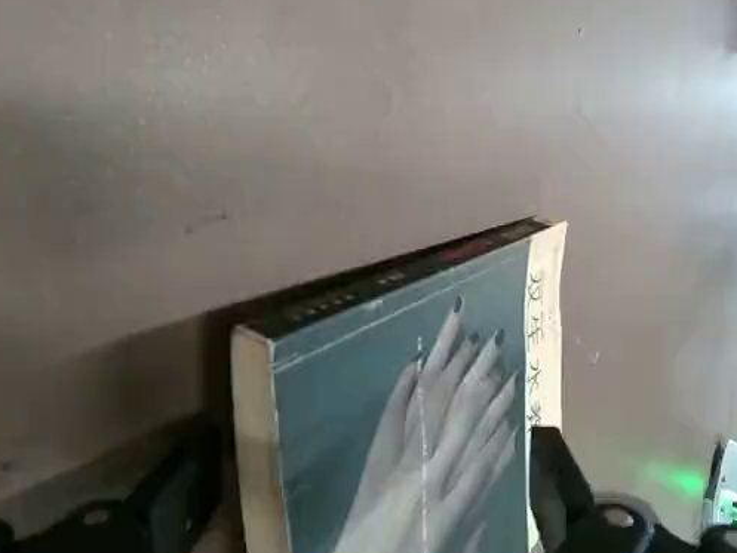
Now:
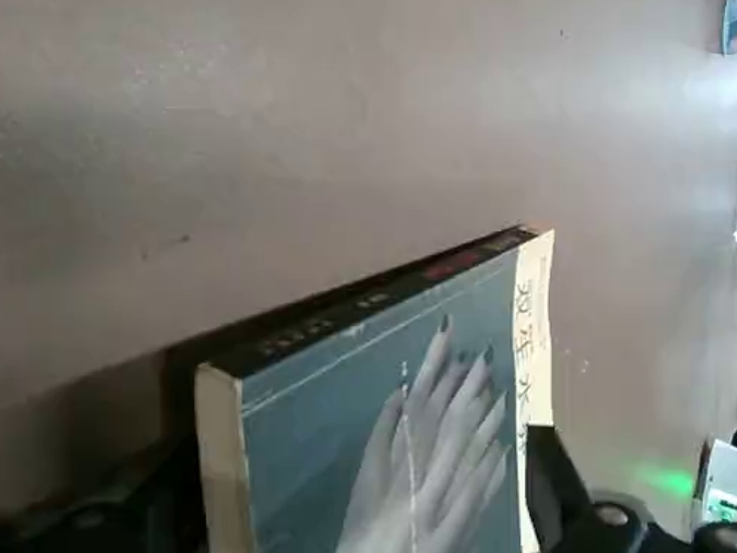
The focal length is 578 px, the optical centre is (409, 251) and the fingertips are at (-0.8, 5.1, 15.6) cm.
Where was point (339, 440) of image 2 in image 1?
[358, 405]
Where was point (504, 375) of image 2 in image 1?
[515, 358]
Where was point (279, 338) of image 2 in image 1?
[306, 307]
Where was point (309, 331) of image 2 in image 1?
[332, 302]
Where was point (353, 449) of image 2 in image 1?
[371, 414]
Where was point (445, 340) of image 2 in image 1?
[458, 320]
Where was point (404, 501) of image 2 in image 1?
[415, 468]
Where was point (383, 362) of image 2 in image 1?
[400, 336]
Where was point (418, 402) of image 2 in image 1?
[432, 376]
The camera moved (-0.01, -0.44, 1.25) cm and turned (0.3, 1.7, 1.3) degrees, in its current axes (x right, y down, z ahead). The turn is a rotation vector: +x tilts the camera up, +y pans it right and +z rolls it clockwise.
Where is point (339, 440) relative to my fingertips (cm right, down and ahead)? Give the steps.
Same point in image 1: (358, 405)
Lens distortion: small
Without the rotation = (358, 405) rotated by (-0.3, -1.7, -1.3) degrees = (344, 410)
Disparity in y = 410 − 440 = -30 px
Pixels from centre = 410 − 251 = 159 px
Depth = (focal length × move down − pixels from centre × move ahead) ÷ disparity = (578 × (-0.44) − 159 × 1.25) ÷ (-30) = (-254.32 − 198.75) ÷ (-30) = -453.07 ÷ (-30) = 15.1 cm
Right of the camera = (x − centre x) × depth ÷ focal length = (339 − 409) × 15.1 ÷ 578 = -1.8 cm
Down from the camera = (y − centre y) × depth ÷ focal length = (440 − 251) × 15.1 ÷ 578 = 4.9 cm
From the fingertips = (right, down, depth) − fingertips = (-1.8, 4.9, 15.1) − (-0.8, 5.1, 15.6) = (-1.0, -0.2, -0.5) cm
Between the fingers? yes
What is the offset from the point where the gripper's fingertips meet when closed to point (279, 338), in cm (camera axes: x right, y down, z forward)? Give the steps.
Same point in image 1: (306, 307)
Lens distortion: small
Without the rotation = (306, 307) rotated by (-0.3, -1.7, -1.3) degrees = (289, 313)
Disparity in y = 313 − 338 = -25 px
Pixels from centre = 313 − 251 = 62 px
Depth = (focal length × move down − pixels from centre × move ahead) ÷ disparity = (578 × (-0.44) − 62 × 1.25) ÷ (-25) = (-254.32 − 77.5) ÷ (-25) = -331.82 ÷ (-25) = 13.3 cm
Right of the camera = (x − centre x) × depth ÷ focal length = (279 − 409) × 13.3 ÷ 578 = -3.0 cm
Down from the camera = (y − centre y) × depth ÷ focal length = (338 − 251) × 13.3 ÷ 578 = 2.0 cm
From the fingertips = (right, down, depth) − fingertips = (-3.0, 2.0, 13.3) − (-0.8, 5.1, 15.6) = (-2.2, -3.1, -2.3) cm
Between the fingers? no
